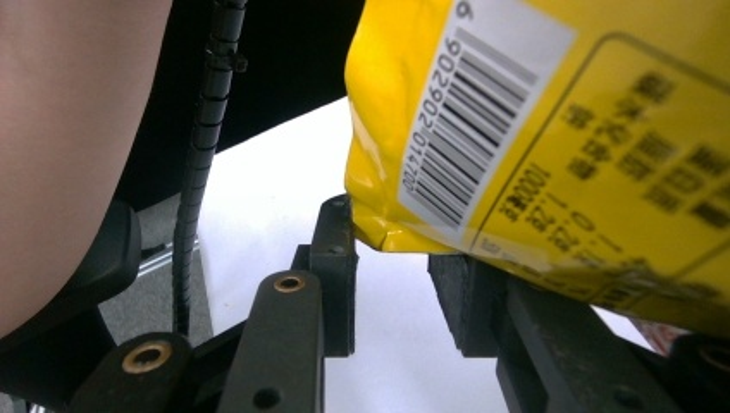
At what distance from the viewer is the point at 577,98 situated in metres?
0.056

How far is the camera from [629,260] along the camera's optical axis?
64 millimetres

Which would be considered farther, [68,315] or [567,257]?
[68,315]

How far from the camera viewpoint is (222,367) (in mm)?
65

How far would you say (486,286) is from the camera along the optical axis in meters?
0.079

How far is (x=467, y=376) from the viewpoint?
7.77 inches

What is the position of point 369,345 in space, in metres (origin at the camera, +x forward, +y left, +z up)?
(0.220, -0.003, -0.082)

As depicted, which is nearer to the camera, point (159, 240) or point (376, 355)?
point (376, 355)

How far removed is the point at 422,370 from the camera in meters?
0.204

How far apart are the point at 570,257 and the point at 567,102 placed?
0.030 m

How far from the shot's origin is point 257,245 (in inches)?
11.20

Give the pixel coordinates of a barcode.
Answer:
(465, 129)

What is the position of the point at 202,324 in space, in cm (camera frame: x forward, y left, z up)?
(99.4, 43.2, -31.6)

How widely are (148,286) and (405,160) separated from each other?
4.126 feet

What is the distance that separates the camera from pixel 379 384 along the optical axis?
0.205 metres

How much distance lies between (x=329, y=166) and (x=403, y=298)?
0.456 feet

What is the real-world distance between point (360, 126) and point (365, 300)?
0.161 metres
